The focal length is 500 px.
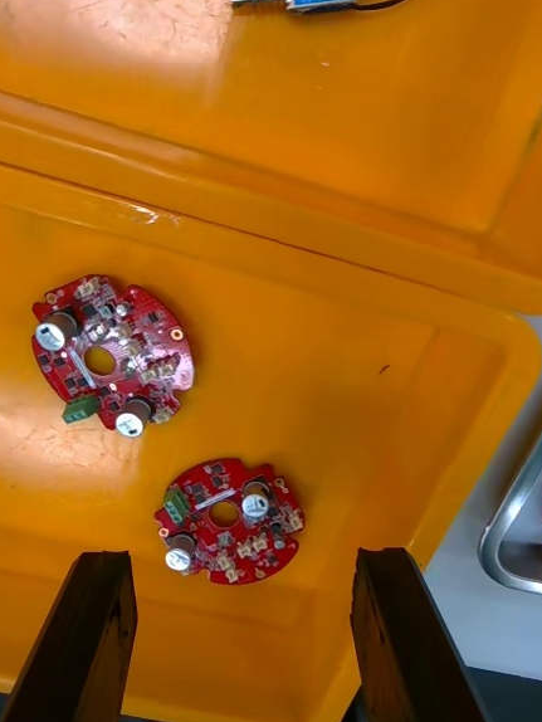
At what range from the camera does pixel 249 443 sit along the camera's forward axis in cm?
30.4

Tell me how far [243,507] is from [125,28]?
0.844ft

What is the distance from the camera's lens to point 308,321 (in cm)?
27.1

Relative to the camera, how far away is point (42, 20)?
0.674ft

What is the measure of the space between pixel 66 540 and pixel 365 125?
31.4cm

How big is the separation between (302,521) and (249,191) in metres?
0.214

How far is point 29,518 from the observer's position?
0.324 meters

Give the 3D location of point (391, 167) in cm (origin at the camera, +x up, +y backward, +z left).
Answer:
(9.5, -23.9, -5.9)

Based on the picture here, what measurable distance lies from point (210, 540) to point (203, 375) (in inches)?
4.52

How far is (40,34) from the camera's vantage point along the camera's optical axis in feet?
0.681

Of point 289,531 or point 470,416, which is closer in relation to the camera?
point 470,416

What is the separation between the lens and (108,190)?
17.9 cm

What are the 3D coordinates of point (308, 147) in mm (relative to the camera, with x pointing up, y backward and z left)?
(103, -234, -18)

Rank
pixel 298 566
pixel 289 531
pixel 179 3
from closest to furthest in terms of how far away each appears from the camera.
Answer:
pixel 179 3
pixel 289 531
pixel 298 566

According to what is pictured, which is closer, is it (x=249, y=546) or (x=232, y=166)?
(x=232, y=166)

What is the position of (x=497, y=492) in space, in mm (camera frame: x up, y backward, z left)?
(-84, -327, -145)

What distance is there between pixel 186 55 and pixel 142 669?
1.181ft

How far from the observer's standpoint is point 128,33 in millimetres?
209

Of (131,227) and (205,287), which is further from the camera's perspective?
(205,287)

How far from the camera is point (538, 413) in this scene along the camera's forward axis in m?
0.301

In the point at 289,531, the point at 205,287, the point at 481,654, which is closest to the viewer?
the point at 205,287

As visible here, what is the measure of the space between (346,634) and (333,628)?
0.072 feet

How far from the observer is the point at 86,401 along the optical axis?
271 mm
